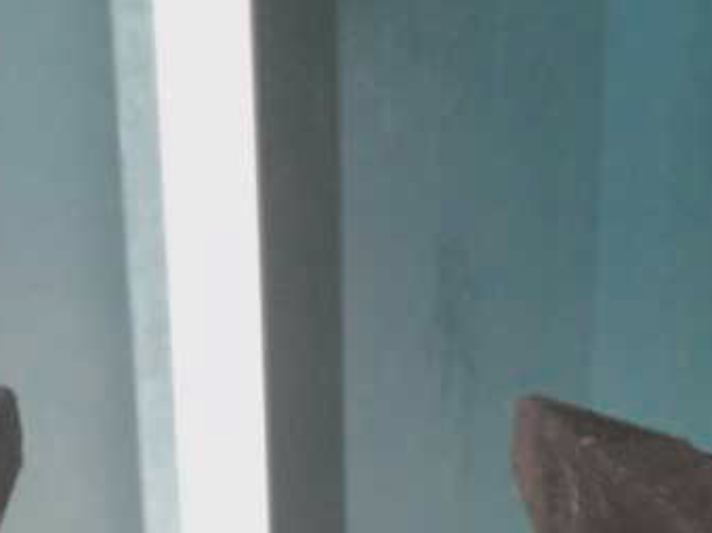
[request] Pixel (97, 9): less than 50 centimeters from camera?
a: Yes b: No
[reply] a
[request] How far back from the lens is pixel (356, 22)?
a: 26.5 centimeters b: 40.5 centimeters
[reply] a
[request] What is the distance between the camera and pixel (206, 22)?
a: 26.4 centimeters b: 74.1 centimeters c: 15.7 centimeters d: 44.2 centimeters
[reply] a
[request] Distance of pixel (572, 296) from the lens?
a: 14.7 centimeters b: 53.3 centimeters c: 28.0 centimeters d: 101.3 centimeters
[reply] c
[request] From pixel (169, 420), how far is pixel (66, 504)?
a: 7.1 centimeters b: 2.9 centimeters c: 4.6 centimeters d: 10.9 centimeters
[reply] b
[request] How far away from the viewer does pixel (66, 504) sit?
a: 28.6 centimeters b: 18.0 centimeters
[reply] a
